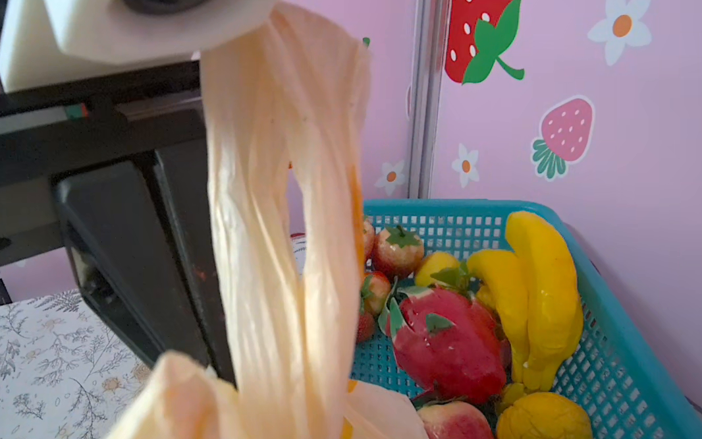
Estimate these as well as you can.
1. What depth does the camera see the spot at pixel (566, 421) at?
The range from the camera to the spot at pixel (566, 421) is 36.2 centimeters.
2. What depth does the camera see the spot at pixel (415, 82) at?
The range from the camera to the spot at pixel (415, 82) is 77.1 centimeters.
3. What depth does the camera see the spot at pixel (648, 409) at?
The range from the camera to the spot at pixel (648, 409) is 34.7 centimeters.
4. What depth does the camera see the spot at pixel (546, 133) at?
The range from the camera to the spot at pixel (546, 133) is 60.9 centimeters.
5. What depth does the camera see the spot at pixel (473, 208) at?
The range from the camera to the spot at pixel (473, 208) is 58.4 centimeters.
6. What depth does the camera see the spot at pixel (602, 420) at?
The range from the camera to the spot at pixel (602, 420) is 38.2 centimeters.
